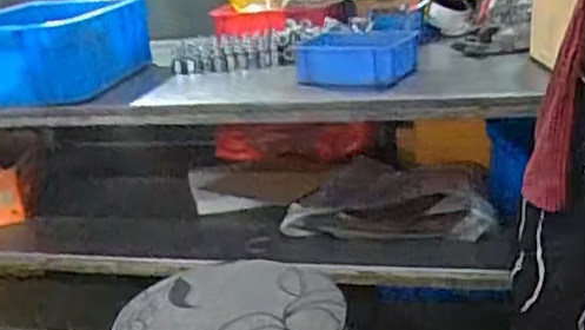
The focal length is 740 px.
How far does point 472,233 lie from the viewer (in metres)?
1.418

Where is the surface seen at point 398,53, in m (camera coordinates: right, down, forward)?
(0.194, -0.203, 1.371)

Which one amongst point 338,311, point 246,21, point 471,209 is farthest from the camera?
point 246,21

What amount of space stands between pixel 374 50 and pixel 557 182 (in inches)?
19.31

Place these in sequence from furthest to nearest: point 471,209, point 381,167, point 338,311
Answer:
point 381,167, point 471,209, point 338,311

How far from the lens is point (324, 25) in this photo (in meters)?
1.754

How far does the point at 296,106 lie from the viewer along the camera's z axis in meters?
1.304

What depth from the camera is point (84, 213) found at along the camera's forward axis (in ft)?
6.091

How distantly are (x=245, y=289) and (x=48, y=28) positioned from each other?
0.748 meters

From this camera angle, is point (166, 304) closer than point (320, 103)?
Yes

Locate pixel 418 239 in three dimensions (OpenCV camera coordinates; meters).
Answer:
(0.252, 0.150, 1.480)

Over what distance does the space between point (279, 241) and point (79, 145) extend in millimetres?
1008

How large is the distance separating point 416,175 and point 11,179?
0.959 meters

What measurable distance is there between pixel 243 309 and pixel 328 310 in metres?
0.107

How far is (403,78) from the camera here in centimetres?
135.0

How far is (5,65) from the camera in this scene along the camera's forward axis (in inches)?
56.70

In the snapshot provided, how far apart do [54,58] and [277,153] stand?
745 mm

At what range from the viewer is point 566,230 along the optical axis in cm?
100.4

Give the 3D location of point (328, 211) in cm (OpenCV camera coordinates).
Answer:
(7.3, 9.3, 148.5)

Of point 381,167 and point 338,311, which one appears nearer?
point 338,311

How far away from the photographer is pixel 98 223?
1819 mm

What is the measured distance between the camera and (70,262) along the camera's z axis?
1565 millimetres

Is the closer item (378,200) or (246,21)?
(378,200)
